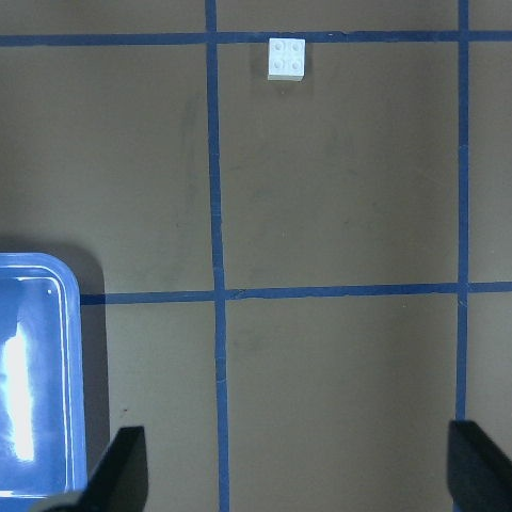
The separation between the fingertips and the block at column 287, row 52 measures 36.7cm.
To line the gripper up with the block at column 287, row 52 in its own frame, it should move 1.4cm to the right and 20.6cm up.
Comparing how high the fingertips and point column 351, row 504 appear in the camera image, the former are higher.
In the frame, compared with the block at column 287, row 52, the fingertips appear lower.
